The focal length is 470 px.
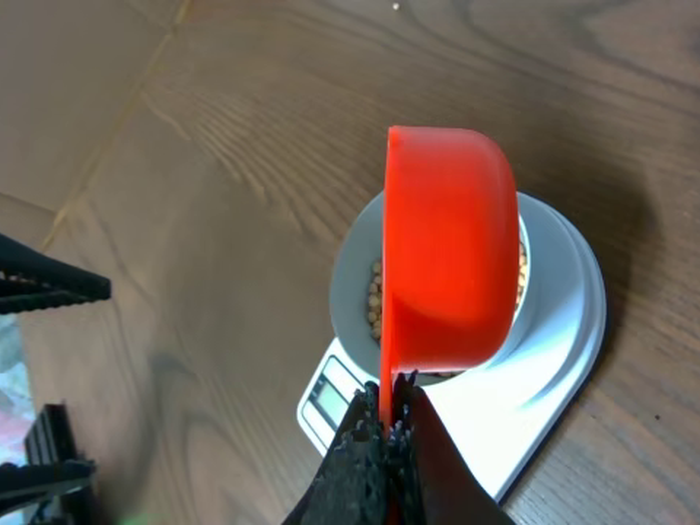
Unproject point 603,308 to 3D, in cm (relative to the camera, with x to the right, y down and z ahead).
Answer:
(13.5, 2.4, 24.4)

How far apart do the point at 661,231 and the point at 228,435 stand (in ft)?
1.213

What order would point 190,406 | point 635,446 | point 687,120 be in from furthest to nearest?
point 190,406, point 687,120, point 635,446

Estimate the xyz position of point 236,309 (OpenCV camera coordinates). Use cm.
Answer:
(-11.0, 4.6, 47.3)

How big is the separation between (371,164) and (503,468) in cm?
26.6

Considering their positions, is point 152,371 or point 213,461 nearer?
point 213,461

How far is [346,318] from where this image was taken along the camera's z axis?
0.908 ft

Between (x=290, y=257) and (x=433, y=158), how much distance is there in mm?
351

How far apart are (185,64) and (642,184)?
2.285 feet

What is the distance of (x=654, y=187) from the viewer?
260 millimetres

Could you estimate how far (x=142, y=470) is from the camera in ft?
1.609

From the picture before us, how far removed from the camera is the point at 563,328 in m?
0.232

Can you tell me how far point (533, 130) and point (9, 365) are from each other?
106.3cm

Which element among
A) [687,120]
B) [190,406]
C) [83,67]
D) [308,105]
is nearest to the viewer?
[687,120]

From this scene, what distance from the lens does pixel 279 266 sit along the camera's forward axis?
0.453 m

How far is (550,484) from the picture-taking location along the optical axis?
249mm

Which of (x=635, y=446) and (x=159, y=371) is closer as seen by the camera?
(x=635, y=446)

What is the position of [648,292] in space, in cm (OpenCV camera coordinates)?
(16.2, 1.6, 24.7)

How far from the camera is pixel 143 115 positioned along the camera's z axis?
2.613 ft

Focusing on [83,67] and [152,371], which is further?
[83,67]

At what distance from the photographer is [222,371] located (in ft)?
1.499

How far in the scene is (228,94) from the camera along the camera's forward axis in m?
0.630

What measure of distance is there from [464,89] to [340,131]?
13.0cm
